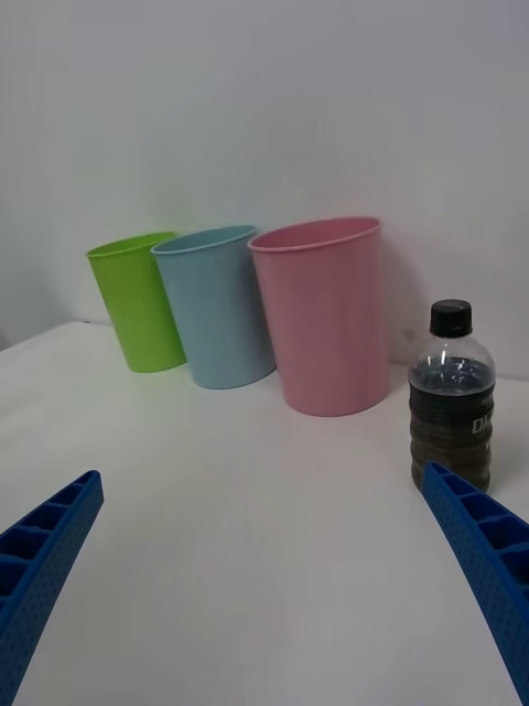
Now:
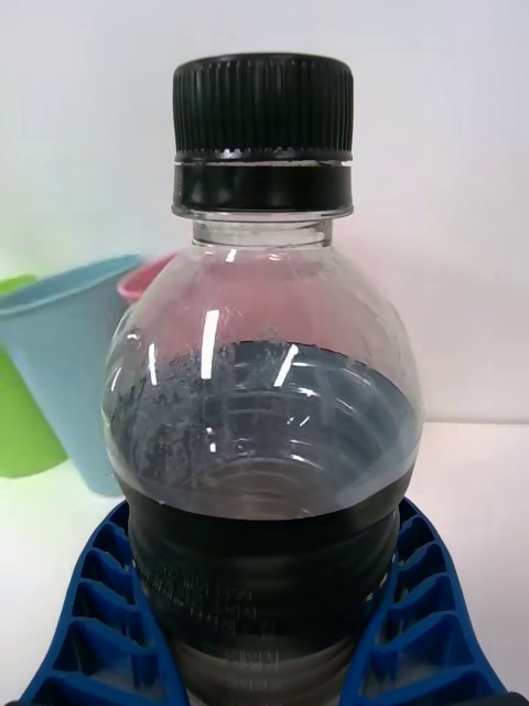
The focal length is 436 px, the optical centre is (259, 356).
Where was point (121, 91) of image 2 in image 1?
[261, 108]
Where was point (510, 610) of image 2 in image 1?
hidden
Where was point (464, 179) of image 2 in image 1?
[483, 196]
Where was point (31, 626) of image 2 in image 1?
[161, 441]
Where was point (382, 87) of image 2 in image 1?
[436, 129]
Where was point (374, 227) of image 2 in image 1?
[419, 222]
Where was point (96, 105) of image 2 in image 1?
[242, 115]
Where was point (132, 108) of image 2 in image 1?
[266, 121]
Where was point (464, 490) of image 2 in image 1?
hidden
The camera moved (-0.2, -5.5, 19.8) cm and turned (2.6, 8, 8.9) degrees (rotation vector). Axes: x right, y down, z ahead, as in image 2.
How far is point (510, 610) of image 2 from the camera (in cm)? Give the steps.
In image 1: hidden, so can't triangulate
Depth ≈ 26.3 cm
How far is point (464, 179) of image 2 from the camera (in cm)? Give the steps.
In image 1: (483, 196)
Lens distortion: small
With the camera's turn undone = (483, 196) rotated by (-2.6, -8, -8.9) degrees = (385, 200)
Parallax in x = 385 - 464 = -79 px
Pixels from centre = 385 - 259 = 126 px
Depth = (focal length × move right - pixels from centre × move ahead) / parallax = (436 × (-0.2) - 126 × 19.8) / (-79) = (-87.2 - 2494.8) / (-79) = -2582 / (-79) = 32.7 cm
